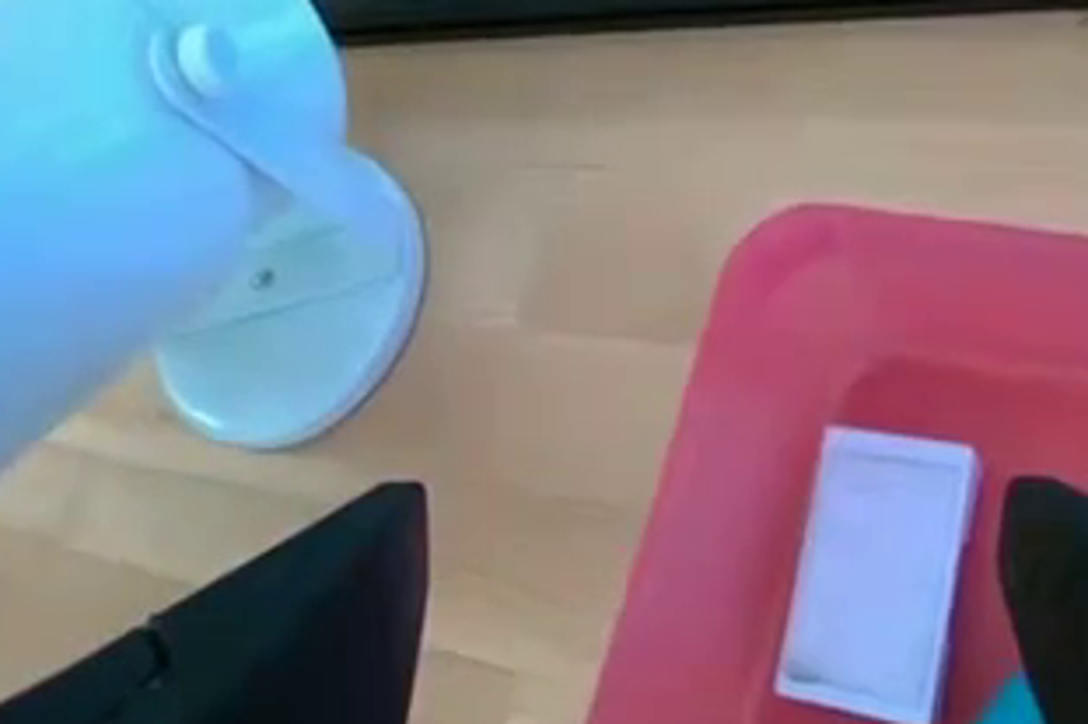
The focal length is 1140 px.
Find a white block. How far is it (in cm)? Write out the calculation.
Pixel: (879, 571)
Opposite edges: (853, 714), (906, 436)
Apparent size = sqrt((906 - 853)**2 + (714 - 436)**2) = 283 px
Physical size ~ 6.2 cm
Distance = focal length * physical size / apparent size = 1140 * 6.2 / 283 = 25.0 cm
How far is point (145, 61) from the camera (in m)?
0.264
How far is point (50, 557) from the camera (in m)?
0.390
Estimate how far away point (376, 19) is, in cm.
39.8
